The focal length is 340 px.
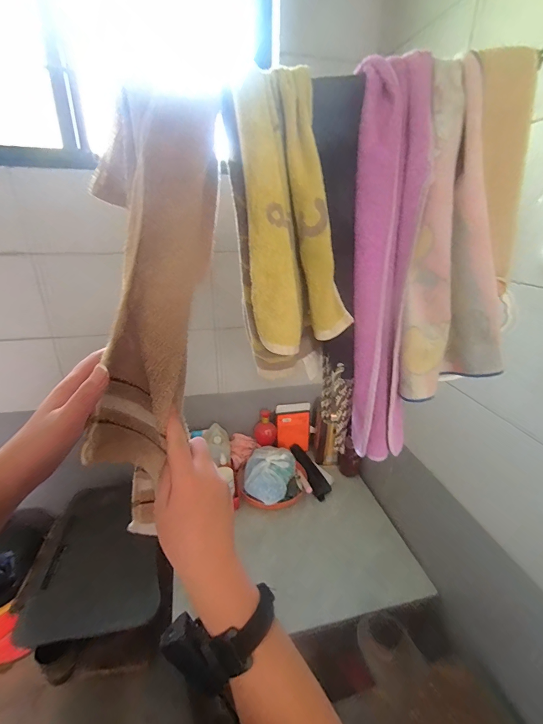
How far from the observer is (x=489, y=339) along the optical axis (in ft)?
1.460

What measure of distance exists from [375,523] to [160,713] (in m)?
1.000

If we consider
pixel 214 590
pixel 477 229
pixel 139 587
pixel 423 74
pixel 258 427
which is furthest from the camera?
pixel 258 427

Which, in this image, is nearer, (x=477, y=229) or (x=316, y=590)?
(x=477, y=229)

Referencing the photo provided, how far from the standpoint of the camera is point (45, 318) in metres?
1.280

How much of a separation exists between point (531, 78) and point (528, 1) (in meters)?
0.500

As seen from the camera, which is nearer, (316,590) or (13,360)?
(316,590)

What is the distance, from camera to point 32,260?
3.798 feet

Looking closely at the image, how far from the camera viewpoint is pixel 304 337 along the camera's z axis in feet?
1.729

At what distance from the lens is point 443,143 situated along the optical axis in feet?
1.255

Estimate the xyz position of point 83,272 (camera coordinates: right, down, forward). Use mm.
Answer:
(-723, -342, 1298)

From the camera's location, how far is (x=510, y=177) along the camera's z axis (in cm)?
44.0

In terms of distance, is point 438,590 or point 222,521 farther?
point 438,590

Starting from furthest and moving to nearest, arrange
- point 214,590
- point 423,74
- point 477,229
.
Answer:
point 477,229, point 423,74, point 214,590

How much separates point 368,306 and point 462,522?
94.3cm

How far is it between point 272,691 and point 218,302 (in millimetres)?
1172

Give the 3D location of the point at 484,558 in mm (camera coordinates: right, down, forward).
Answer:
(598, 551, 948)

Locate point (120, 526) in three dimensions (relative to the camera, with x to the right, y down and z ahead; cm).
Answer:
(-56.1, 61.2, 125.9)

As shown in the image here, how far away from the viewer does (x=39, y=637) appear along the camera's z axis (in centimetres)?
105.7

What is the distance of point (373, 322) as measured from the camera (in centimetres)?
42.9

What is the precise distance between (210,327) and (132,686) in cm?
135.4

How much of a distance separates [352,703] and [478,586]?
0.445 metres

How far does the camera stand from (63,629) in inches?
42.87
